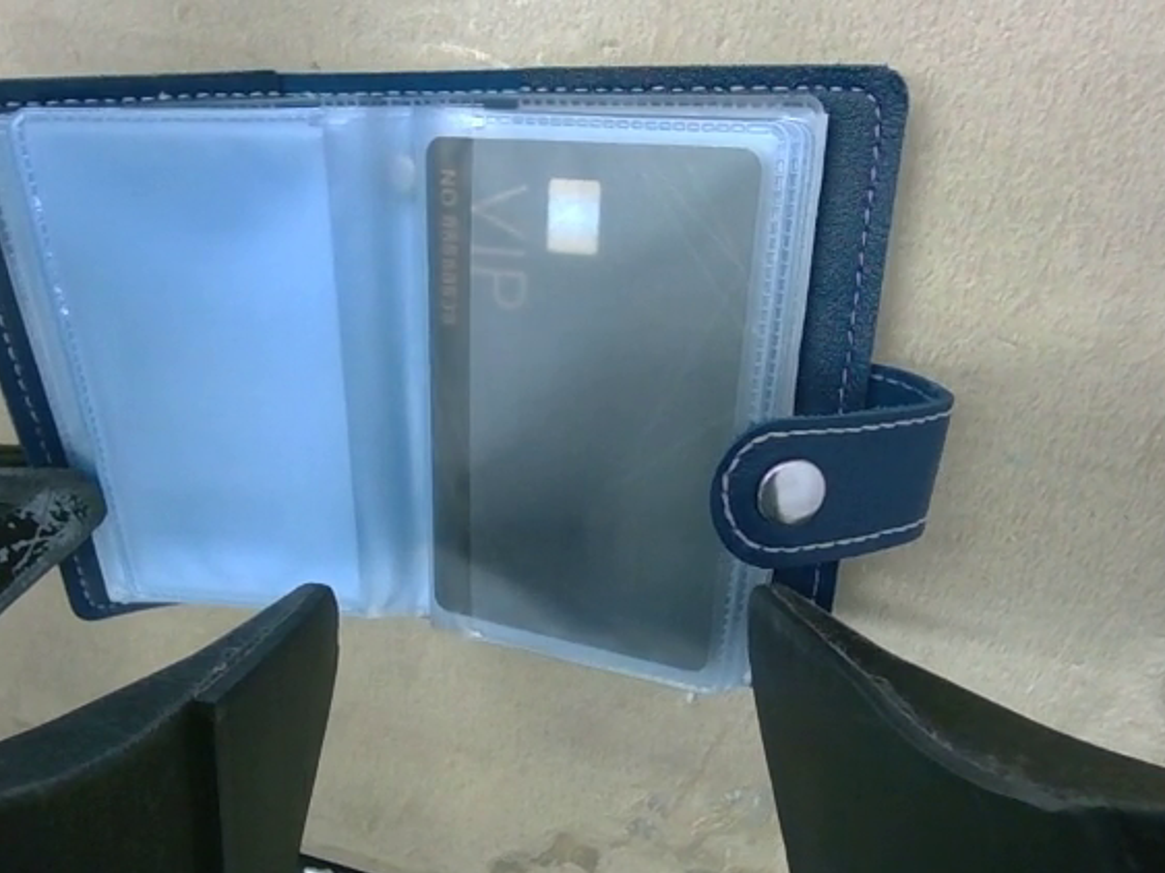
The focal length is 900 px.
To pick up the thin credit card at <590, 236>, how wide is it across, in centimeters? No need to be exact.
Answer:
5 cm
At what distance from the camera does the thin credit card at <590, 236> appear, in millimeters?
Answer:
139 mm
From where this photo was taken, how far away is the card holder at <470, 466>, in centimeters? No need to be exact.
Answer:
16 cm
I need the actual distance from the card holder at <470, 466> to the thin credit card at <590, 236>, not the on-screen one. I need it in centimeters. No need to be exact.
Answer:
5 cm
